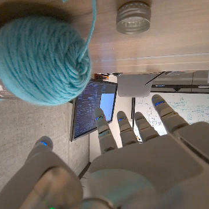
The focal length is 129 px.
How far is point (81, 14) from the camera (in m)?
0.15
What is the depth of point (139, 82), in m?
1.69
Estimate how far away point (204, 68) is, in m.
0.49
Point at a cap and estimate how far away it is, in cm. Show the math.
Position in the image: (134, 16)
Opposite edges: (116, 16), (150, 16)
Apparent span = 150 − 116 = 34 px
Real span ≈ 3.5 cm
Distance from the camera = focal length × real span ÷ apparent span = 129 × 3.5 ÷ 34 = 13.3 cm
